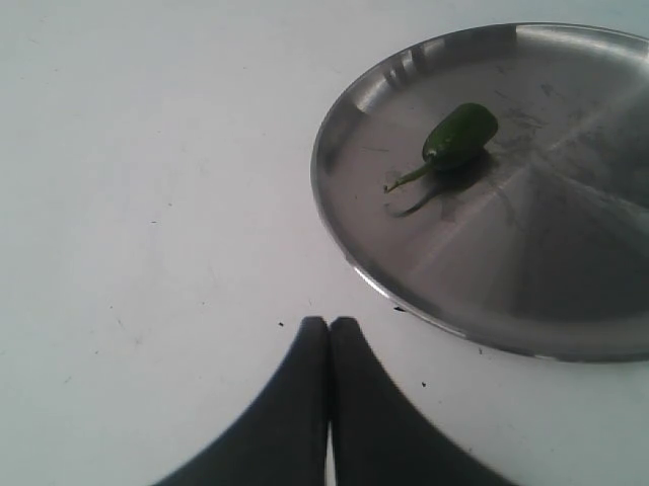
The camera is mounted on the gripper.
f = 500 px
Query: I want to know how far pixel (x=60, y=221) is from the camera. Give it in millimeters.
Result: roughly 317 millimeters
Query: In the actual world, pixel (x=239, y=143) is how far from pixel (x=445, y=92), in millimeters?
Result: roughly 146 millimeters
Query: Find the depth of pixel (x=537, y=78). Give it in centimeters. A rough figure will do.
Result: roughly 34 centimeters
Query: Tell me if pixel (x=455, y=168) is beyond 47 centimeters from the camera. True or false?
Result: false
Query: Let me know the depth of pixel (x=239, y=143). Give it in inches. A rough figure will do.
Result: roughly 14 inches
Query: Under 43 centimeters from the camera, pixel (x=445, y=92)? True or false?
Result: true
